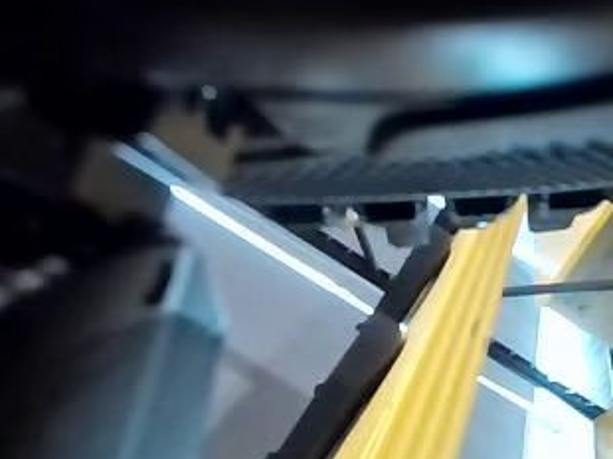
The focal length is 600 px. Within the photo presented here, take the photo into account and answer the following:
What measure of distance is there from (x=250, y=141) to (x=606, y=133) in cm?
3.5

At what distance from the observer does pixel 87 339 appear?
4.4cm

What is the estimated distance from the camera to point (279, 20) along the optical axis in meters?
0.051

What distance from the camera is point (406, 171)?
66 millimetres

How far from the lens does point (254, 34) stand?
2.06 inches

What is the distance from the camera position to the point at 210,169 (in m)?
0.066

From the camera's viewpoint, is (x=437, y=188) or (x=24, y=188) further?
(x=437, y=188)

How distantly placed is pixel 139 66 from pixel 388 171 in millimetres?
27

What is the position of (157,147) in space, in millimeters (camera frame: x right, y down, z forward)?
(-14, -8, 63)

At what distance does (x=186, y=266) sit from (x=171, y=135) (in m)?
0.013

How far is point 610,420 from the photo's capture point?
107.6 centimetres

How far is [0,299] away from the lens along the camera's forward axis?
3.8 cm

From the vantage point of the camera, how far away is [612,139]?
0.054 meters

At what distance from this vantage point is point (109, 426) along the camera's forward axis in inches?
1.90

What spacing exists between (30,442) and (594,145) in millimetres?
52

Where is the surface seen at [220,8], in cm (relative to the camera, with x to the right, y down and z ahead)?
(-0.6, -1.7, 5.2)

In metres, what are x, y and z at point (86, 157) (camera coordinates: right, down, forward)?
(-0.020, -0.006, 0.059)
